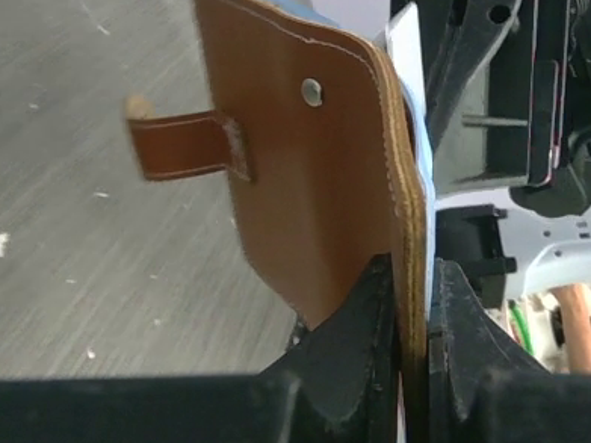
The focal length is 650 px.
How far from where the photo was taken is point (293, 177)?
170 mm

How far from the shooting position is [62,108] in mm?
330

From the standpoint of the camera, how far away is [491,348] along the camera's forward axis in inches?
3.41

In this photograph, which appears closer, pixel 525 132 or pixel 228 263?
pixel 525 132

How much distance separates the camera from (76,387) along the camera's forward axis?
0.04m

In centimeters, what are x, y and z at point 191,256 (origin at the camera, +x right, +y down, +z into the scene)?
(-5.7, 1.9, 39.5)

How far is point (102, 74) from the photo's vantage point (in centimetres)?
36.1

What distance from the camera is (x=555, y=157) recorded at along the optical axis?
24.9cm

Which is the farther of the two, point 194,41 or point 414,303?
point 194,41

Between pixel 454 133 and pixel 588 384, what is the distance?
0.18m

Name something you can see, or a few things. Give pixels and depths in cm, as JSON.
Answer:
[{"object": "brown card holder", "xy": [298, 174], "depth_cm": 16.7}]

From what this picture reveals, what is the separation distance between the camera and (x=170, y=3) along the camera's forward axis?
440 mm

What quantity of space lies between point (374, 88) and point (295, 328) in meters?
0.38

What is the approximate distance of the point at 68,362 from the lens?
0.30 m

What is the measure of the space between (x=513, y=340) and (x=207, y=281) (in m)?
0.33

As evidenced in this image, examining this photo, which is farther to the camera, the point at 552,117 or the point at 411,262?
the point at 552,117

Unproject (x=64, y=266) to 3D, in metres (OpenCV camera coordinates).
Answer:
(-0.098, 0.019, 0.309)

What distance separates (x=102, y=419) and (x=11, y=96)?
29.6 cm
